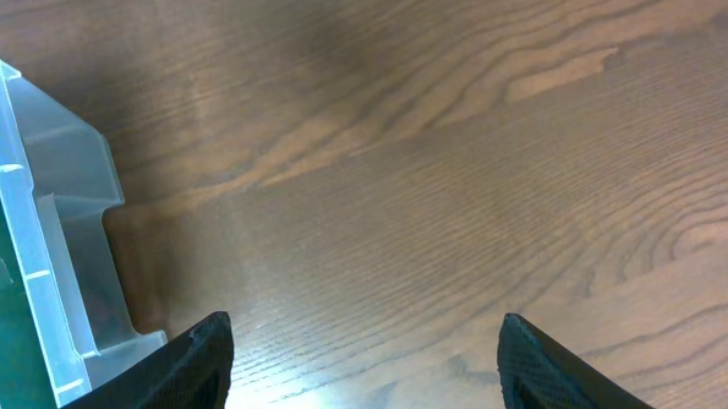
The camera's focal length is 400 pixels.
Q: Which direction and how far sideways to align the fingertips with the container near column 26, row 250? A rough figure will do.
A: Approximately 0.16 metres left.
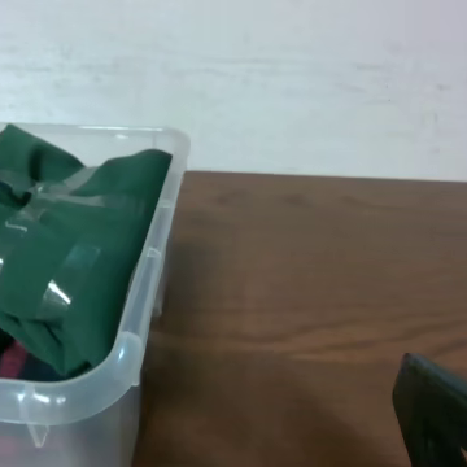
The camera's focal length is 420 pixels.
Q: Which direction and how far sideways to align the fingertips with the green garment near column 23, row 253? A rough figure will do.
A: Approximately 0.08 metres left.
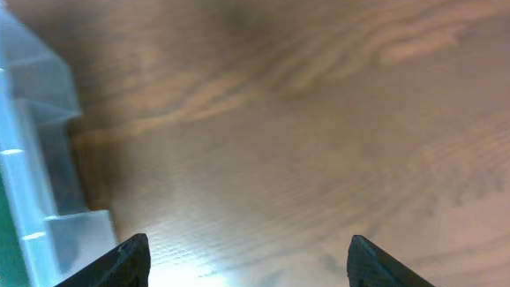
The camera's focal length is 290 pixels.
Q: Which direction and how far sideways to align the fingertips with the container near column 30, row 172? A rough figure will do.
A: Approximately 0.13 metres left.
